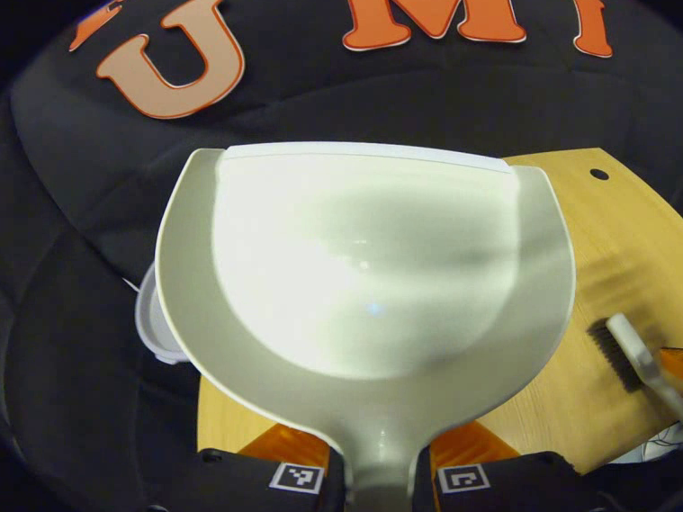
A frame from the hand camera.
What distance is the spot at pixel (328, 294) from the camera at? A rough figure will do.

13 cm

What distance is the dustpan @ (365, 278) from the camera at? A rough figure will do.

13 cm

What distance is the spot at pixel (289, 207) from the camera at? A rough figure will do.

13 cm

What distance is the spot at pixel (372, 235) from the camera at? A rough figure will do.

13 cm

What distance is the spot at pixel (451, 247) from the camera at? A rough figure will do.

13 cm

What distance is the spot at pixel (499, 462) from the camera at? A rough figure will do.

5 cm

